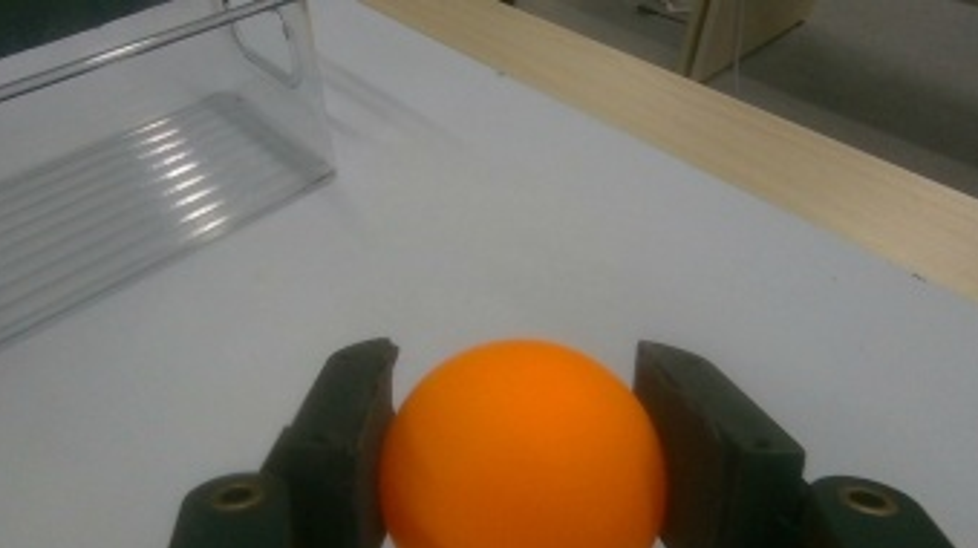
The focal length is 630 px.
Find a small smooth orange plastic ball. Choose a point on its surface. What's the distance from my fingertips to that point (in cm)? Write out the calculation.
Where the fingertips would meet: pixel (504, 382), depth ≈ 11.2 cm
Small smooth orange plastic ball: pixel (520, 462), depth ≈ 6.4 cm
Ahead = object depth - fingertip depth = 6.4 - 11.2 = -4.8 cm
Right of the fingertips ≈ -0.2 cm
Down from the fingertips ≈ 0.5 cm
Distance = √(ahead² + right² + down²) = √((-4.8)² + (-0.2)² + 0.5²) = 4.8 cm
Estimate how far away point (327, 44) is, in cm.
32.8
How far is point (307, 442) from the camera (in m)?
0.07
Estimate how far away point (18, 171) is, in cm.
26.0
